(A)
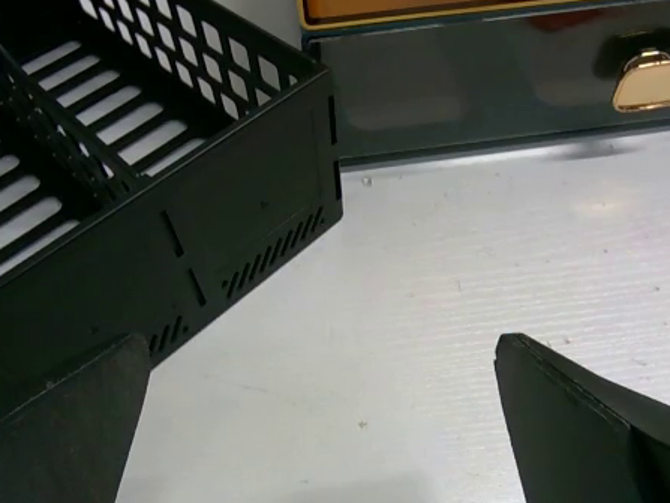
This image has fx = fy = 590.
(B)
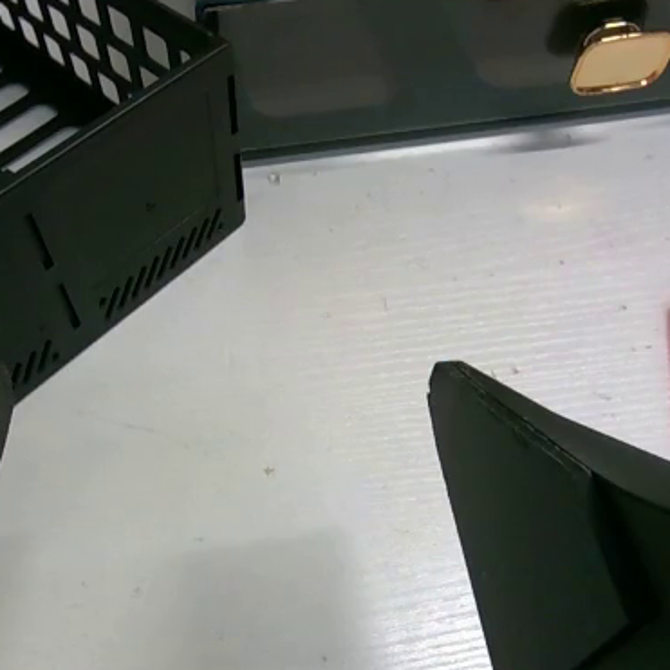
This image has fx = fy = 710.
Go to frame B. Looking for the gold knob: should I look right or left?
right
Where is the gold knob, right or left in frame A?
right
